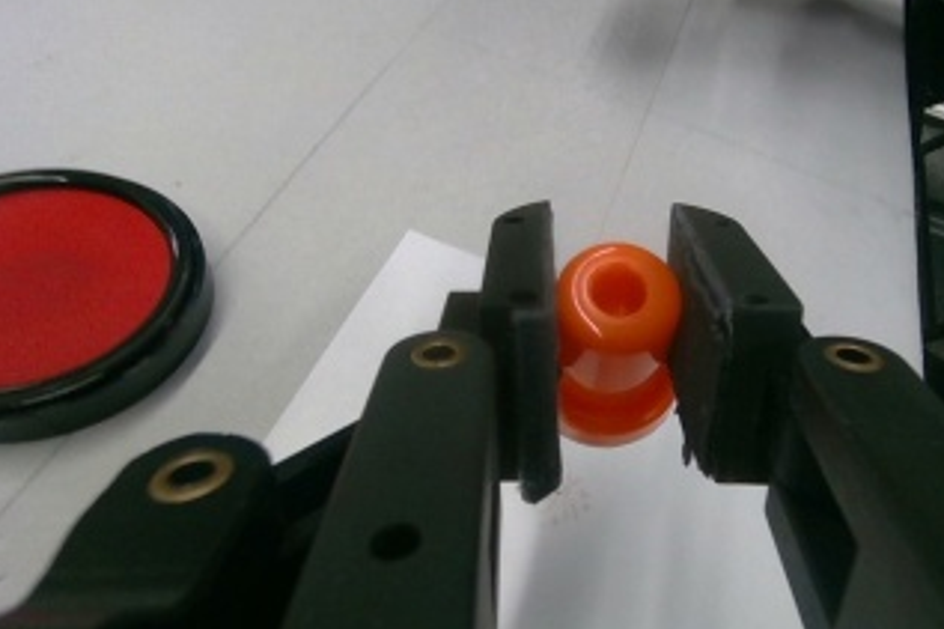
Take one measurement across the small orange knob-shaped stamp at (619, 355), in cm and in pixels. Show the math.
Physical size ≈ 3.1 cm
Endpoints: (619, 245), (619, 442)
Size in the image = 442 - 245 = 197 px
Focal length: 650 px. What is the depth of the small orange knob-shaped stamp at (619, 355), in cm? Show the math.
Depth = focal length * physical size / size in the image = 650 * 3.1 / 197 = 10.2 cm
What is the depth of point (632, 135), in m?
0.233
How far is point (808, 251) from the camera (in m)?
0.218
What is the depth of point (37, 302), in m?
0.140
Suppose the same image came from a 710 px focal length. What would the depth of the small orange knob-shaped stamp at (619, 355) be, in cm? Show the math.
Depth = focal length * physical size / size in the image = 710 * 3.1 / 197 = 11.2 cm
